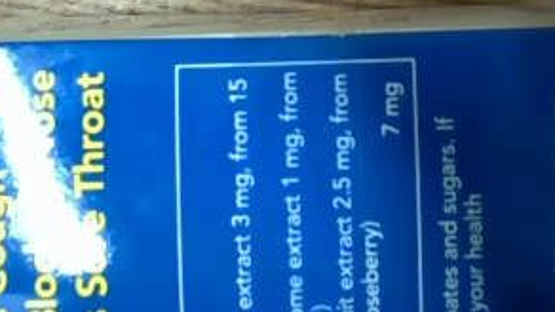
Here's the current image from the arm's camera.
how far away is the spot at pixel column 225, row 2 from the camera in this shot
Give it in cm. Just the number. 9.2
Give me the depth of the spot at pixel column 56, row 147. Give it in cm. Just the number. 6.1
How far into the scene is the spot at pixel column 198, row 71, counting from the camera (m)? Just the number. 0.059
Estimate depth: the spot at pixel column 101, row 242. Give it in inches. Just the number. 2.4
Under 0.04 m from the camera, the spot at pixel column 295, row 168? nope
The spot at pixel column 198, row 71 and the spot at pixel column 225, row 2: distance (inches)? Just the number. 1.4
